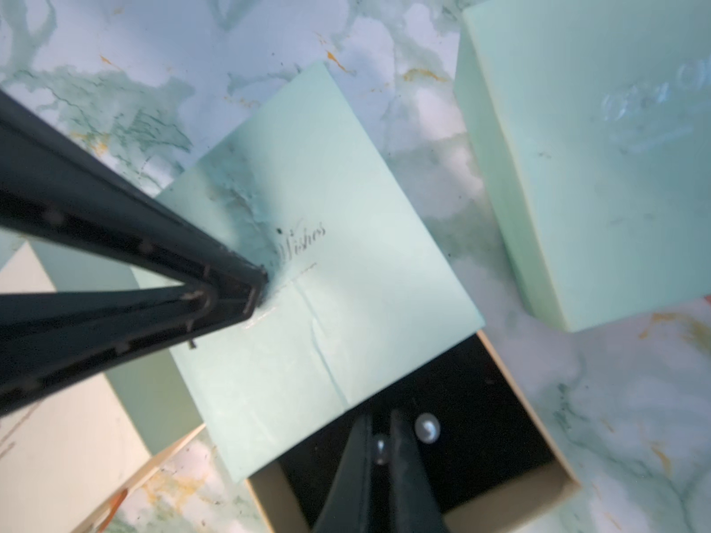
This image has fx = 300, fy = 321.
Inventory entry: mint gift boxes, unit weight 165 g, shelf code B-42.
### Given the spot at [219, 96] and the spot near [526, 498], return the one closer to the camera.
The spot near [526, 498] is closest.

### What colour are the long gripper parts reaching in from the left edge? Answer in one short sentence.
They are black.

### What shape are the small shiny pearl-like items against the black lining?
Round, like beads

### So how far is the earring near [380, 450] from the spot near [526, 498] (cm)?
Around 4.3 cm.

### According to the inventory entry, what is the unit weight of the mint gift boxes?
165 g

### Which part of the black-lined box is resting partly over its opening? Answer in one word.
Lid

### Give me the range from the camera to the spot at [652, 53]. In cm, please.
7.4 cm or so.

